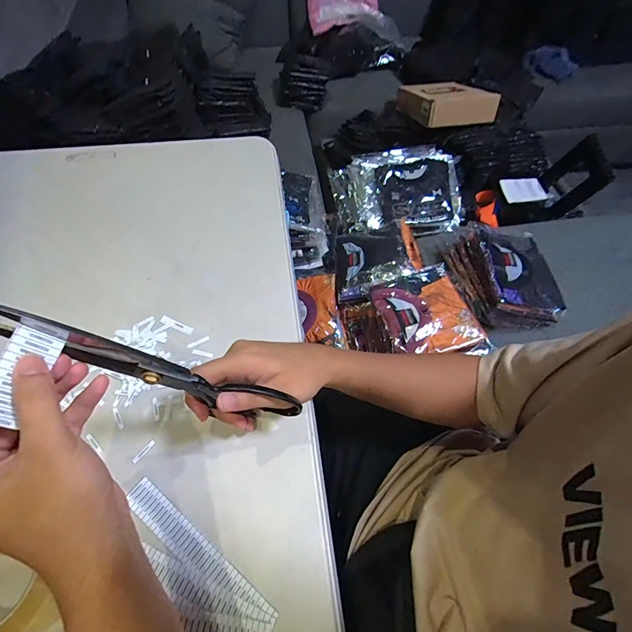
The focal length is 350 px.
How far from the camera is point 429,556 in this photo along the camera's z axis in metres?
0.355

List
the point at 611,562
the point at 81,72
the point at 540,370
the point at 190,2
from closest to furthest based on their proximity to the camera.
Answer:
the point at 611,562 < the point at 540,370 < the point at 81,72 < the point at 190,2

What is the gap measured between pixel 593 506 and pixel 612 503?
0.070 feet

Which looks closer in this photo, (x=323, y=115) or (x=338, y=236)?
(x=338, y=236)

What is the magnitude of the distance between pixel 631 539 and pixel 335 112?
1380 mm

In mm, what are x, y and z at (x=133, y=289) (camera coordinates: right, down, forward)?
(-244, -35, 470)

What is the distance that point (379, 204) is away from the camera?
37.46 inches

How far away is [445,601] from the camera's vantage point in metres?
0.336

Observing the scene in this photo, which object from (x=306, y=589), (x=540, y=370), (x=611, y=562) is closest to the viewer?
(x=611, y=562)

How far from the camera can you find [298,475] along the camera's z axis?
0.358 m

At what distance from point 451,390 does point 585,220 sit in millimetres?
948

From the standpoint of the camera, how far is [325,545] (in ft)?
1.078

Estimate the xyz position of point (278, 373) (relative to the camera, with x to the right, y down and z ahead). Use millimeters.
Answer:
(-35, 54, 330)

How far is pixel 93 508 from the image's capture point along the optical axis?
0.205m

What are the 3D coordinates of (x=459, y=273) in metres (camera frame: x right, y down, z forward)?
(0.341, -0.102, 0.840)

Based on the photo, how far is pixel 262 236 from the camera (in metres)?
0.498

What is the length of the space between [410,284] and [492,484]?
0.463m

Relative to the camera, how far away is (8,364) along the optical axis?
8.62 inches

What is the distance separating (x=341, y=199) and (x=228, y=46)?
0.817 metres

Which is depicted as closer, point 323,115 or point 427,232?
point 427,232

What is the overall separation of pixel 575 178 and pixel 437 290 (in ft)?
2.998

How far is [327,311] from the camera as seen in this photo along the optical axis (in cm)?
80.2

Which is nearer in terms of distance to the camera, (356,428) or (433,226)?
(356,428)
